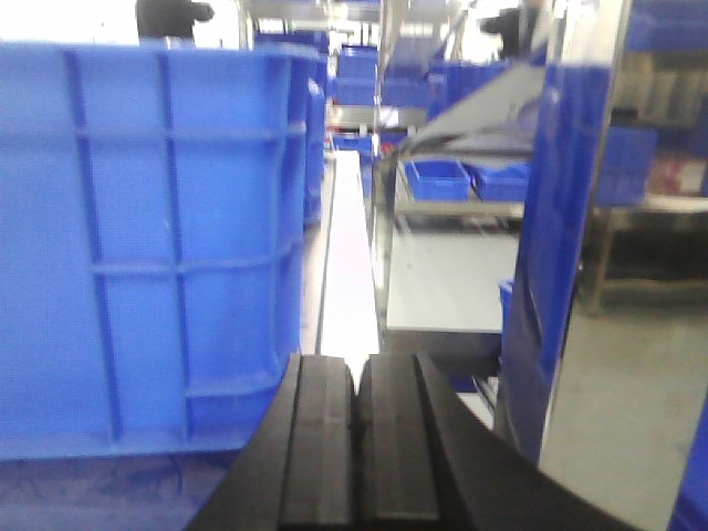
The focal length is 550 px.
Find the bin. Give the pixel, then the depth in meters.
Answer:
(156, 245), 0.203 meters

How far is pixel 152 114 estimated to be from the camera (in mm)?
188

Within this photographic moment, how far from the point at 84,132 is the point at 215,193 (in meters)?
0.046

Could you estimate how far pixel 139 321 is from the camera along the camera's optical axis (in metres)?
0.210

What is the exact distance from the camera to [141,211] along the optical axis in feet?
0.652

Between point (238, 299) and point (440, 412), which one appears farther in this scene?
point (238, 299)

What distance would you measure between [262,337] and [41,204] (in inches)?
3.66

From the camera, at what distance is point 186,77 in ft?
0.610

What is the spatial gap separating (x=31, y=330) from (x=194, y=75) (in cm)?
11.2

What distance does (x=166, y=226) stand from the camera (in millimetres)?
202

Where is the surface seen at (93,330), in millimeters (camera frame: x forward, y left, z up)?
(207, 96, -31)

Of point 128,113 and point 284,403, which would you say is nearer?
point 284,403

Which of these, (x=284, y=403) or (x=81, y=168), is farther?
(x=81, y=168)

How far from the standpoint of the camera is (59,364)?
0.212m

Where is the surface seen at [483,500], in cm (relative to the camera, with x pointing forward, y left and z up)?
(6.6, -1.6, -3.0)

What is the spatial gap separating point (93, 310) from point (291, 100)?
107mm

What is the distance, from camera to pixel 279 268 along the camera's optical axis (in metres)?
0.220

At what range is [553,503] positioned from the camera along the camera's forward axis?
2.59 inches
